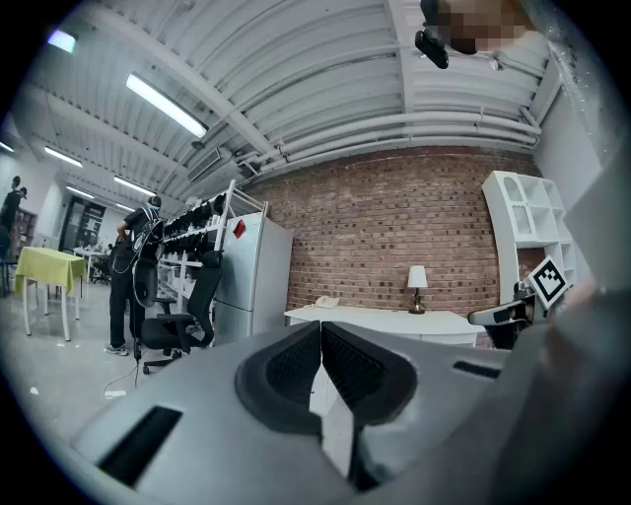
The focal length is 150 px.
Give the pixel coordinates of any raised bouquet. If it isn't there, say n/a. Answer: n/a
Please compare the desk at column 381, row 321 and the surface at column 420, row 258 and say which is nearer to the camera. Reply in plain English. If it isn't there, say n/a. Answer: Should be the desk at column 381, row 321.
Need depth of the surface at column 370, row 272 from the camera. In metres, please. Reply in plain English. Answer: I'd say 1.34 metres.
Could you check if the surface at column 257, row 134 is closer to the camera than 0.82 metres? Yes or no? Answer: No.
